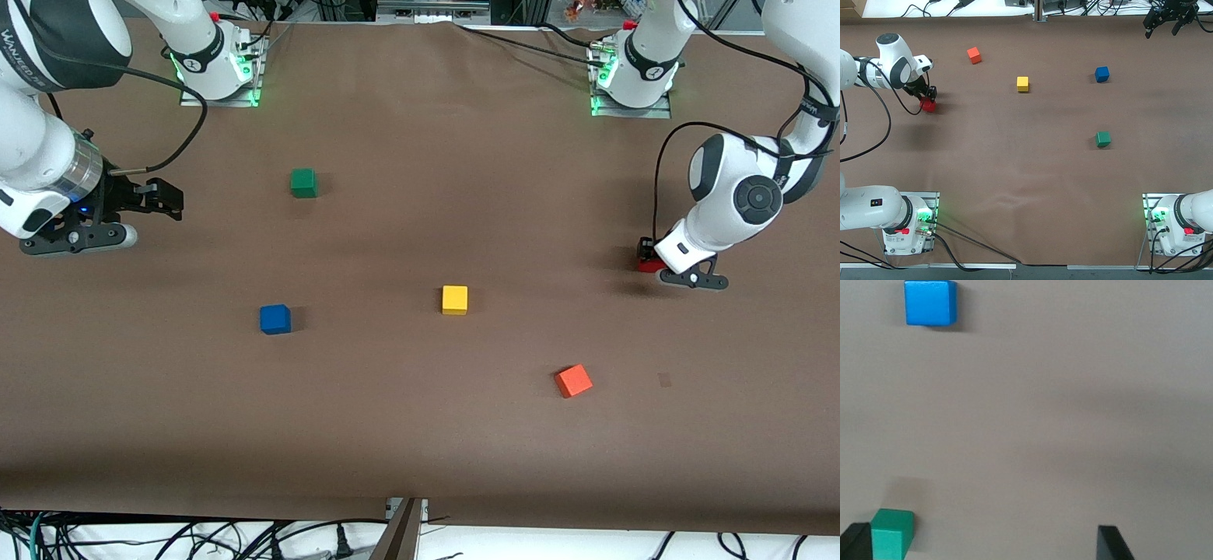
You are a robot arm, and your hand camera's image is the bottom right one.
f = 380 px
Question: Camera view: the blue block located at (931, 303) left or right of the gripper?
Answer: Left, that's it.

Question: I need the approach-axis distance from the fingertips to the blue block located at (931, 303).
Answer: About 285 millimetres, forward only.

